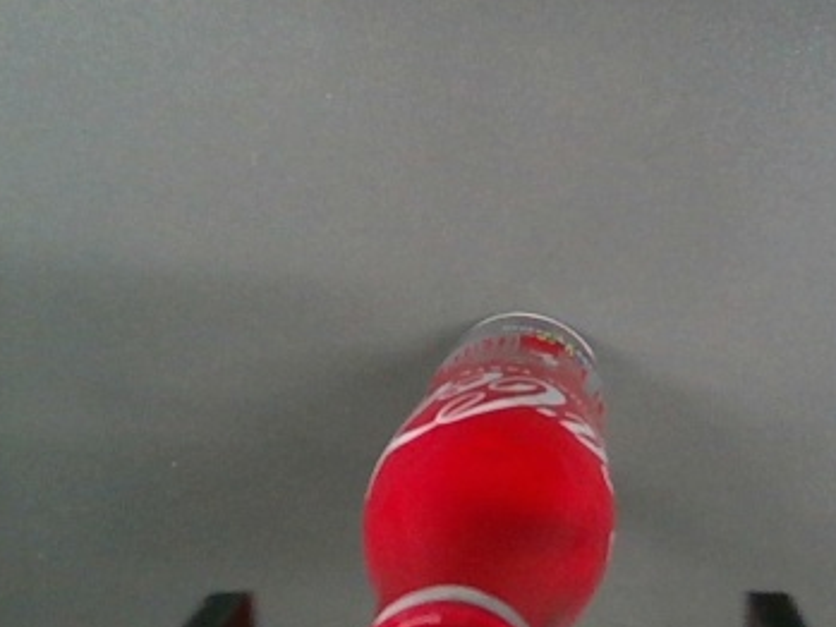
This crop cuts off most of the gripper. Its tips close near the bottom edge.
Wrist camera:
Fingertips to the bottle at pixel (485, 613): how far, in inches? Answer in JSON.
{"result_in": 1.0}

